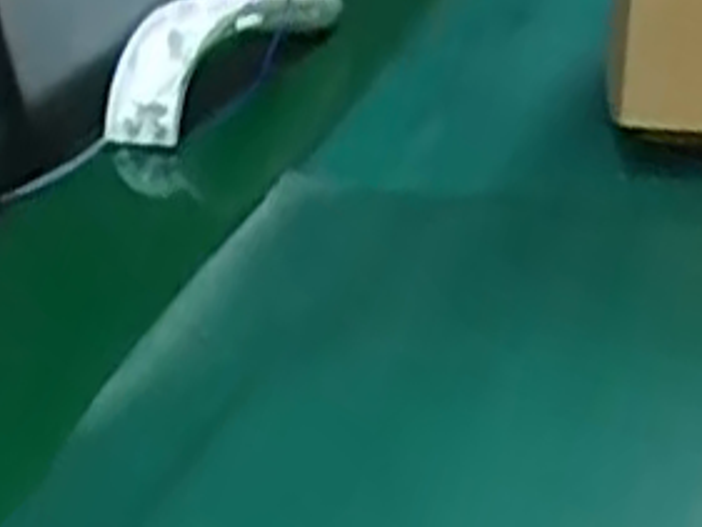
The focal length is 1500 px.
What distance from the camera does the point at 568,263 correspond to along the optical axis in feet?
1.938

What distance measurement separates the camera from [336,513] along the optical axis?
0.463 meters

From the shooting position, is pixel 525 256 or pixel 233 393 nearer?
pixel 233 393

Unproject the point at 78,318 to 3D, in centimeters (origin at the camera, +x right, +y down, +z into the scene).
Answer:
(-13.9, 2.8, 76.9)

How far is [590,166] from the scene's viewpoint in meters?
0.609

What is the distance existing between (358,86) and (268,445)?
1.007ft

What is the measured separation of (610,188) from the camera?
0.605 meters

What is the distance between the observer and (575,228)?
0.598 m

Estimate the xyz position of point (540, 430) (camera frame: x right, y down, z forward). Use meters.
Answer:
(0.065, 0.057, 0.509)

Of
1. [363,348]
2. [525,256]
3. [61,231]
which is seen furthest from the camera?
[61,231]

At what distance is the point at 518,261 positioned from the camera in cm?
60.3

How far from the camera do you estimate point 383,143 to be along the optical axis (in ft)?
2.256

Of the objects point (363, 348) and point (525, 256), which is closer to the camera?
point (363, 348)

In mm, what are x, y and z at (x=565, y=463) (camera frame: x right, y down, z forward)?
(70, 65, 483)

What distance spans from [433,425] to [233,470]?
74mm

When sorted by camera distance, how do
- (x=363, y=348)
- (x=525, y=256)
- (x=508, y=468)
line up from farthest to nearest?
(x=525, y=256), (x=363, y=348), (x=508, y=468)

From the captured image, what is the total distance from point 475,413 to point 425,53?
0.802ft

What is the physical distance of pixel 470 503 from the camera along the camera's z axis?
47.0cm

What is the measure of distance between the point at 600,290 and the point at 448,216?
8.2 cm

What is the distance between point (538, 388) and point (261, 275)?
0.113m

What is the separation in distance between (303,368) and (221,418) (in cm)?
4.5

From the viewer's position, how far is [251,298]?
0.554 meters

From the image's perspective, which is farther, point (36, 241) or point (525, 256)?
point (36, 241)
